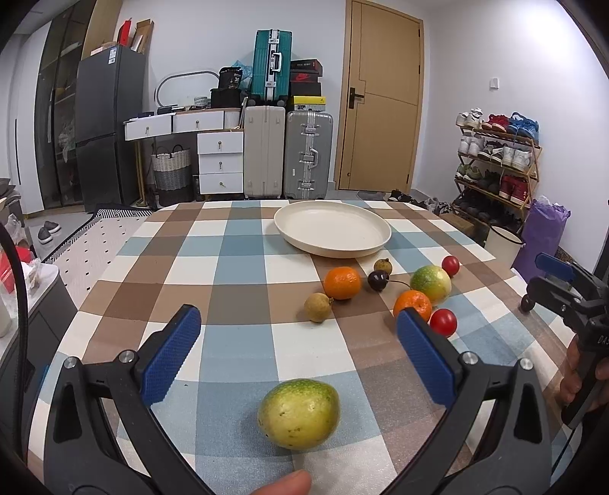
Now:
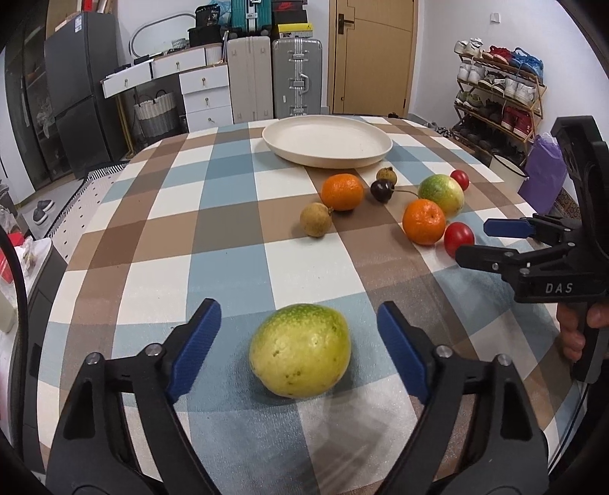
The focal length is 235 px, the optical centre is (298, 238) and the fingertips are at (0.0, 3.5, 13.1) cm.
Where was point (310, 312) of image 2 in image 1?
[310, 386]
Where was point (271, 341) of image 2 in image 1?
[279, 405]
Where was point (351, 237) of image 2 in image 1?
[348, 323]
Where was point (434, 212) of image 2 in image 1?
[422, 302]
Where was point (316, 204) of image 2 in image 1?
[319, 294]
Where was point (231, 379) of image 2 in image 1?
[237, 432]
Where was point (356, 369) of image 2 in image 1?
[344, 431]
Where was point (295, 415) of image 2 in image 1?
[290, 464]
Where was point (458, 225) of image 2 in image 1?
[443, 312]
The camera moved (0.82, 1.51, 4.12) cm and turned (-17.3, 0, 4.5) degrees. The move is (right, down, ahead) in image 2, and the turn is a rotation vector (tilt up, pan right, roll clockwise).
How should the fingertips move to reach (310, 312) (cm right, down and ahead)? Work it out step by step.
Same point in image 1: (310, 386)
Lens distortion: too large to triangulate
Depth by eye ≈ 12.3 cm
Right of the camera = (x - centre x) × depth / focal length = (310 - 298) × 12.3 / 235 = 0.6 cm
Down from the camera = (y - centre y) × depth / focal length = (312 - 238) × 12.3 / 235 = 3.9 cm
From the fingertips = (right, down, depth) - fingertips = (0.6, 3.9, 12.3) - (0.0, 3.5, 13.1) = (0.6, 0.4, -0.8) cm
Between the fingers? yes
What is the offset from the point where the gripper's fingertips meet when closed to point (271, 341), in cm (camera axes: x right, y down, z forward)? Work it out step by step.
Same point in image 1: (279, 405)
Lens distortion: too large to triangulate
Depth by eye ≈ 11.3 cm
Right of the camera ≈ -1.4 cm
Down from the camera ≈ 5.4 cm
From the fingertips = (right, down, depth) - fingertips = (-1.4, 5.4, 11.3) - (0.0, 3.5, 13.1) = (-1.4, 1.9, -1.8) cm
Between the fingers? maybe
